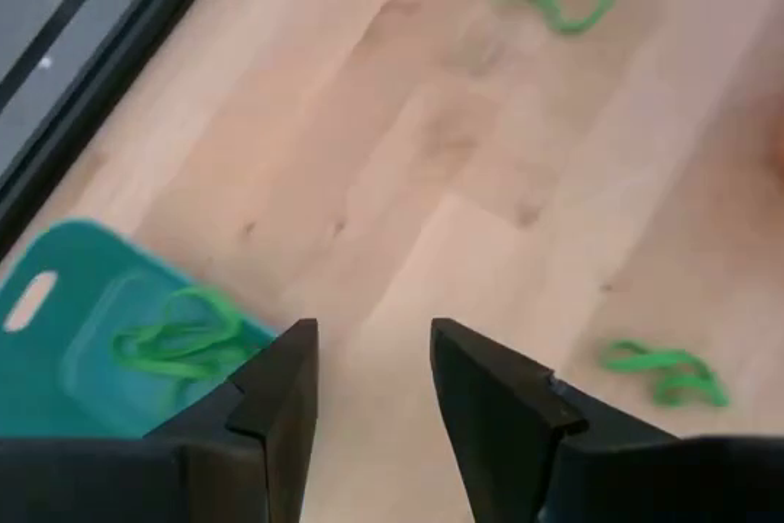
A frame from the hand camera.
Is the teal basket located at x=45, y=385 higher or lower than the gripper's aim point in the wrist camera, and by what distance?
89 mm down in the wrist view.
How far must the end effector move forward until its tips are level with the teal basket?
114 mm more.
Where's the teal basket relative to the claw, left or right?
Going by the photo, left.
